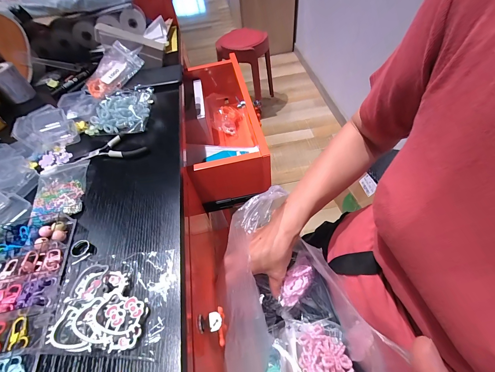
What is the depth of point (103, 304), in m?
0.22
